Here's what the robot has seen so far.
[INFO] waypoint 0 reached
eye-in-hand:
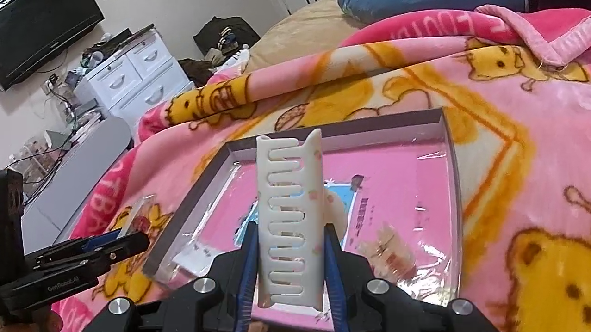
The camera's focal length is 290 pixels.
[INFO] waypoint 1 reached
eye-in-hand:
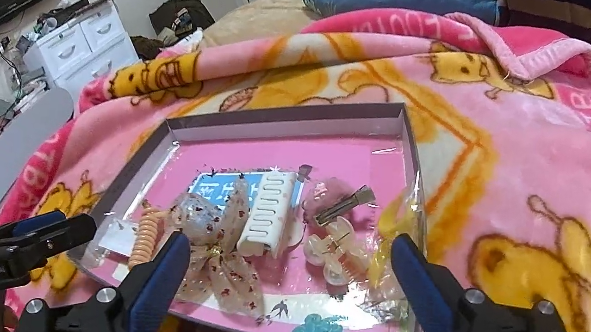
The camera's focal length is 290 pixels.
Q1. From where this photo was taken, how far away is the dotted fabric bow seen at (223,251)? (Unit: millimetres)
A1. 196

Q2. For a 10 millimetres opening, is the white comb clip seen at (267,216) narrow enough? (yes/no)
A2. No

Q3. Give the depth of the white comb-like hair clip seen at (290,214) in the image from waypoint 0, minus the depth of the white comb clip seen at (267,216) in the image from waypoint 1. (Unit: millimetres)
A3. -87

